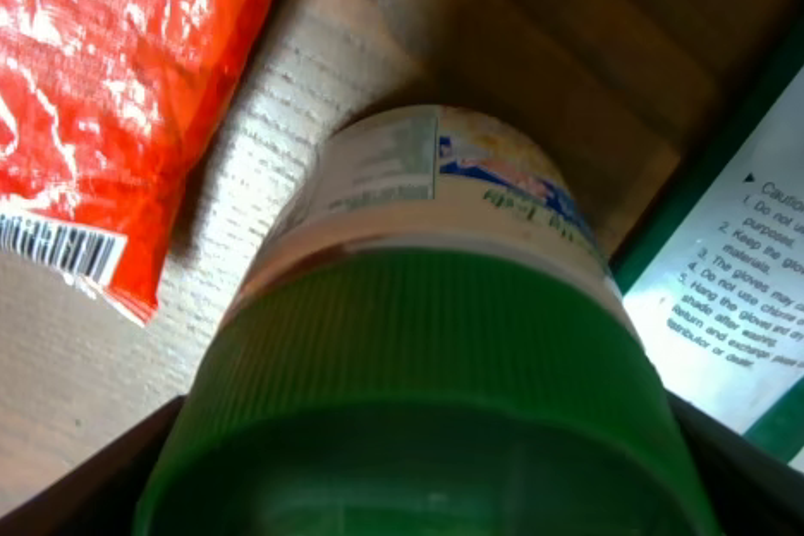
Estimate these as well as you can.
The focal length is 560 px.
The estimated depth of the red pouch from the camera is 0.09 m.
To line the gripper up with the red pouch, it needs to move 0.05 m to the left.
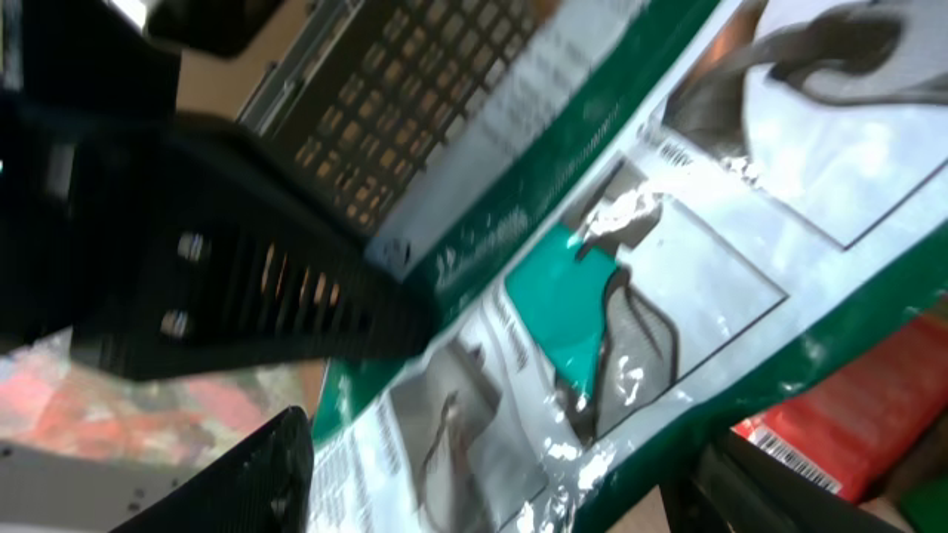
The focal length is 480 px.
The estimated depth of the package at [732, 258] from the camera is 0.07 m.
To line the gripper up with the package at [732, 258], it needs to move 0.04 m to the right.
